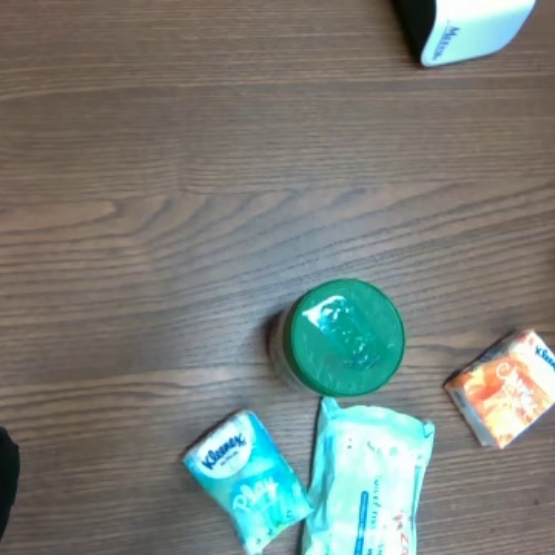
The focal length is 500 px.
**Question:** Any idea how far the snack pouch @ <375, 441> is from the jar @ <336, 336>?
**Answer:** Approximately 9.7 cm

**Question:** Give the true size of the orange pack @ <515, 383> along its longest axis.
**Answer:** Approximately 7.8 cm

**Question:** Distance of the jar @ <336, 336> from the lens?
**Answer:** Approximately 27.0 cm

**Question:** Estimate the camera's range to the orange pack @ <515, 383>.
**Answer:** Approximately 34.6 cm

